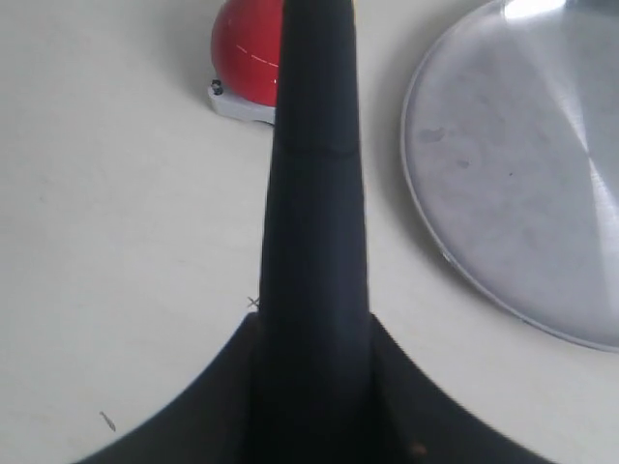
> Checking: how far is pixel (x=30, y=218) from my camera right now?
I'd estimate 32.7 cm.
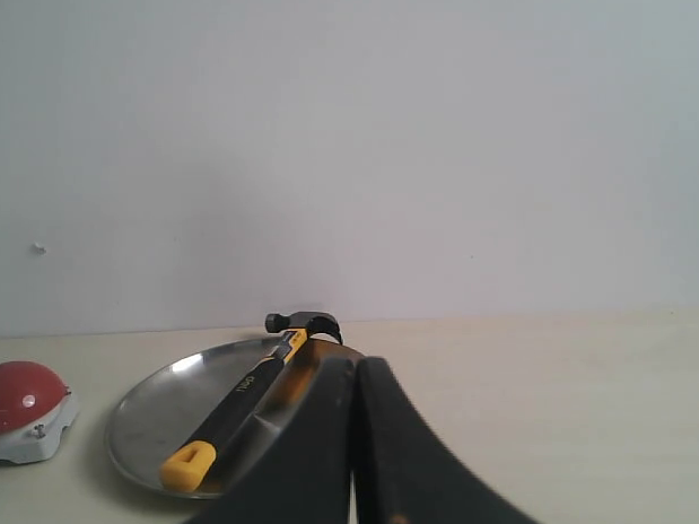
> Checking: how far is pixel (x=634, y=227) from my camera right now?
I'd estimate 64.9 cm.
